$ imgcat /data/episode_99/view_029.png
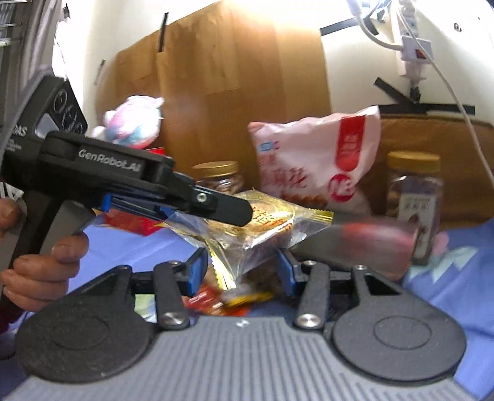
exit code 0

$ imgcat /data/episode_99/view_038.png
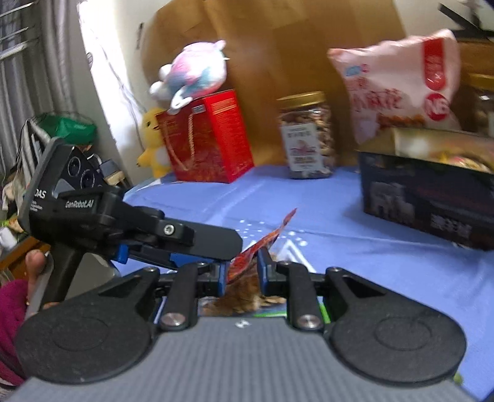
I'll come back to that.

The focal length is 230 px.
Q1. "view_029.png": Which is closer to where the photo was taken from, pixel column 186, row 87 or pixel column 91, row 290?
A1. That's pixel column 91, row 290.

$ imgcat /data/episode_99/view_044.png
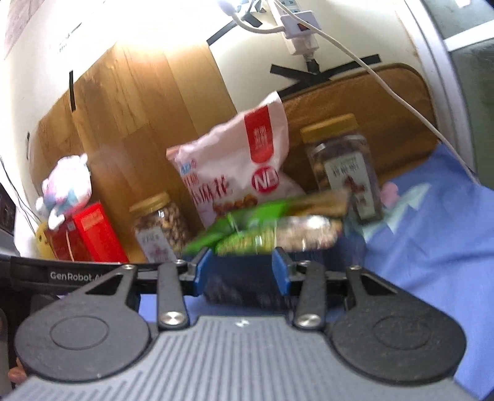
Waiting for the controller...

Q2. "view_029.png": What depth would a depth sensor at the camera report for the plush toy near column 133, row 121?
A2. It's roughly 0.456 m from the lens.

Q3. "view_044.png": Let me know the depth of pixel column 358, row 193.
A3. Somewhere near 0.298 m.

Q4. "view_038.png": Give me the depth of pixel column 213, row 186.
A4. Around 0.494 m.

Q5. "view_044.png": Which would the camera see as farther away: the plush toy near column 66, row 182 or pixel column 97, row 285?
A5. I'd go with the plush toy near column 66, row 182.

